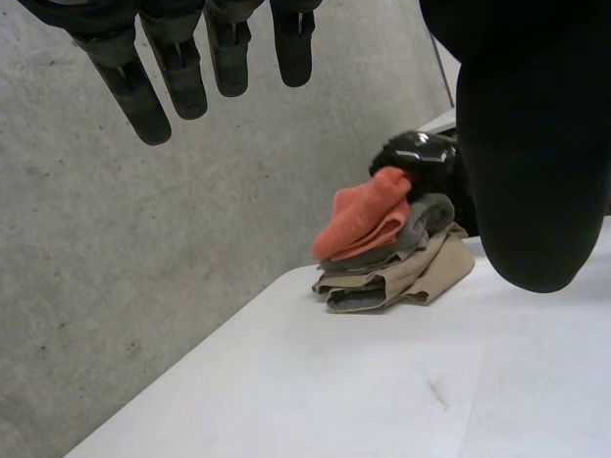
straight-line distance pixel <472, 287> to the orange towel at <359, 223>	7 inches
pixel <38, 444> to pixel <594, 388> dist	27 inches
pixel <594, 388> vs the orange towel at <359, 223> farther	the orange towel at <359, 223>
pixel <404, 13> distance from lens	85 inches
